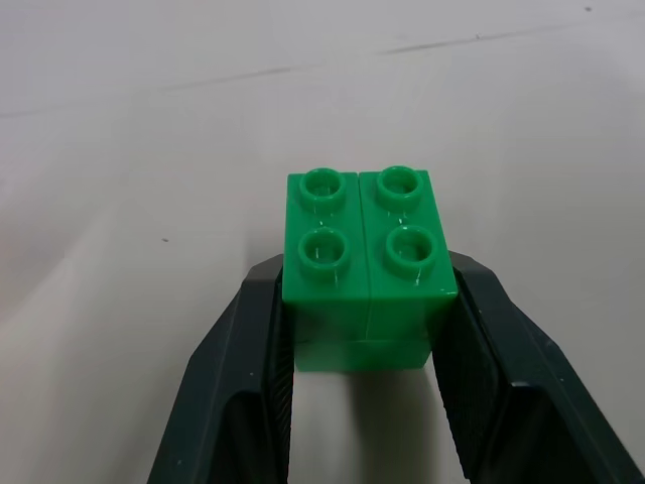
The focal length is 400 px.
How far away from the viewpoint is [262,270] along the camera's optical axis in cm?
8.2

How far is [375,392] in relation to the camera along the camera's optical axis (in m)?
0.099

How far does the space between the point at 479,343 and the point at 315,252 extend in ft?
0.110

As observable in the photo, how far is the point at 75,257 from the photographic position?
13.4 centimetres

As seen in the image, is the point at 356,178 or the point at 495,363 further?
the point at 356,178

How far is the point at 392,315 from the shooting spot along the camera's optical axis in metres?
0.076

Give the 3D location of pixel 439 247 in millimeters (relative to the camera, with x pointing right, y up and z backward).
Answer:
(23, -1, -78)

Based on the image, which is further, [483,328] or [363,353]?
[363,353]

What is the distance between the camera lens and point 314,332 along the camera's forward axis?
3.26 inches

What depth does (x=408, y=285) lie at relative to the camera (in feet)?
0.238

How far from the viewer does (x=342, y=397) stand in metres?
0.098

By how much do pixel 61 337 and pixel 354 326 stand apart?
0.301 feet

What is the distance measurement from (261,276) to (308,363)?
0.109 ft

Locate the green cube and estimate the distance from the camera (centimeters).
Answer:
(360,254), 7.7 centimeters

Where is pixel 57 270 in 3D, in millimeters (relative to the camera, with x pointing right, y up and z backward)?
(-88, -9, -131)

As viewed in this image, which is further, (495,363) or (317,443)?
(317,443)

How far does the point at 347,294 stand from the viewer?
7.2 centimetres
